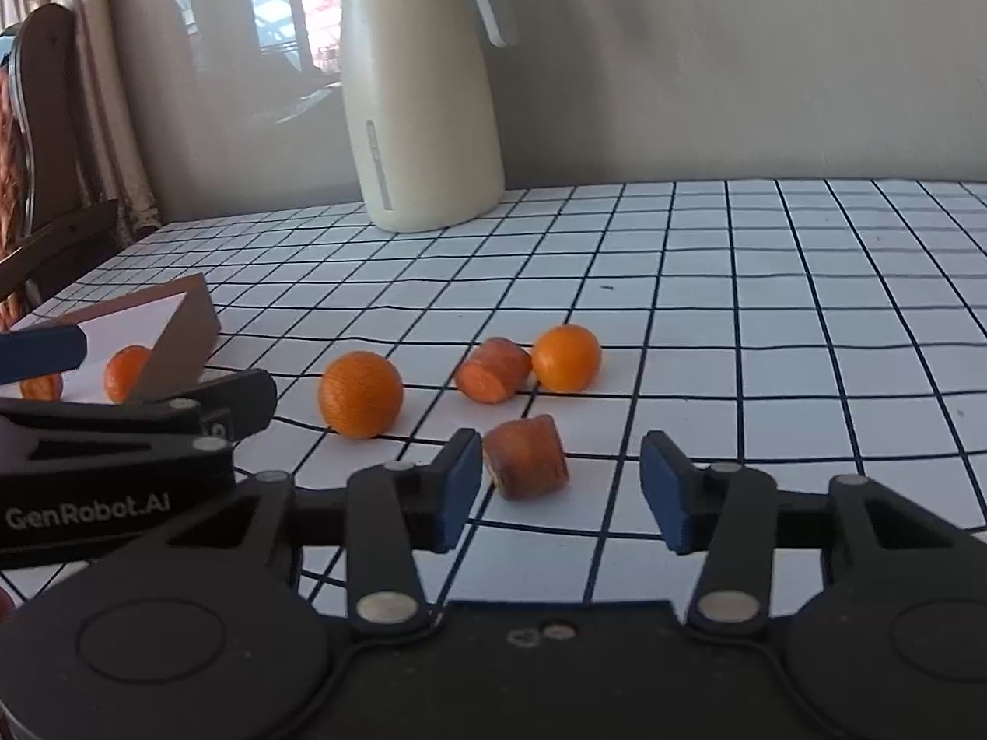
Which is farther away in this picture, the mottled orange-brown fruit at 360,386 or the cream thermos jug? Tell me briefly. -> Probably the cream thermos jug.
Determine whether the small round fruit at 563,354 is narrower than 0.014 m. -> No.
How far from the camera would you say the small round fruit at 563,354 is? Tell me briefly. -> Approximately 0.258 m.
